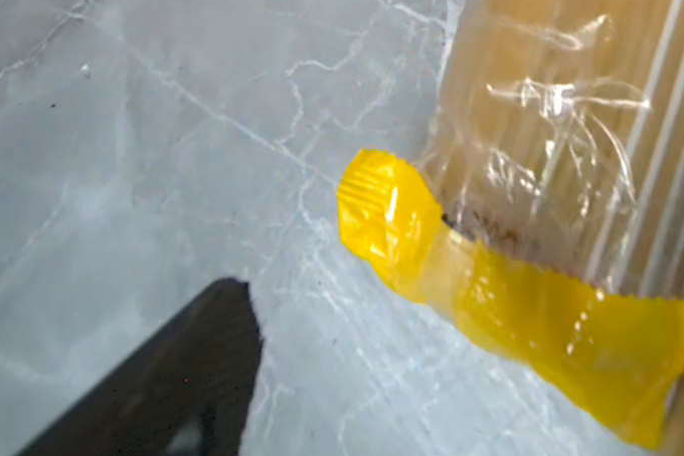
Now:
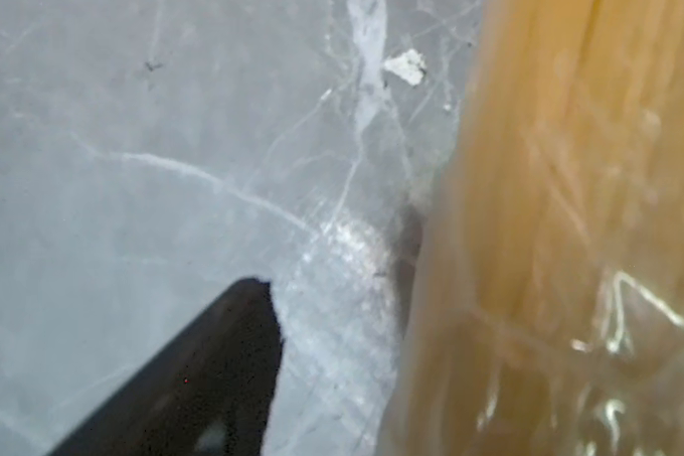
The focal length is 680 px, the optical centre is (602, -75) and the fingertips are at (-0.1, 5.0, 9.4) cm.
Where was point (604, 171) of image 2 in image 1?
out of view
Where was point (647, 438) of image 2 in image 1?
[568, 61]
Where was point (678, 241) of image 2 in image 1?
out of view
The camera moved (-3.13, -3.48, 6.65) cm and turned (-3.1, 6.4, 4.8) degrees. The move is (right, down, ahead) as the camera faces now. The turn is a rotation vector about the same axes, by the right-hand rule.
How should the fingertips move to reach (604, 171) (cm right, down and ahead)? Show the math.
Same point in image 1: out of view, so can't triangulate
Estimated depth: about 8.4 cm
Right of the camera: about 0.0 cm
Down from the camera: about 2.8 cm
From the fingertips = (right, down, depth) - fingertips = (0.0, 2.8, 8.4) - (-0.1, 5.0, 9.4) = (0.1, -2.2, -1.0) cm
Between the fingers? no
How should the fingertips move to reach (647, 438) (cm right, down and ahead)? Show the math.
Same point in image 1: (568, 61)
Lens distortion: small
Without the rotation = (568, 61) rotated by (3.1, -6.4, -4.8) degrees = (502, 30)
Disparity in y = 30 - 438 = -408 px
Pixels from centre = 30 - (-75) = 105 px
Depth = (focal length * move down - pixels from centre * move ahead) / disparity = (680 * (-3.48) - 105 * 6.65) / (-408) = (-2366.4 - 698.25) / (-408) = -3064.65 / (-408) = 7.5 cm
Right of the camera: about 0.5 cm
Down from the camera: about 5.3 cm
From the fingertips = (right, down, depth) - fingertips = (0.5, 5.3, 7.5) - (-0.1, 5.0, 9.4) = (0.6, 0.3, -1.9) cm
Between the fingers? yes
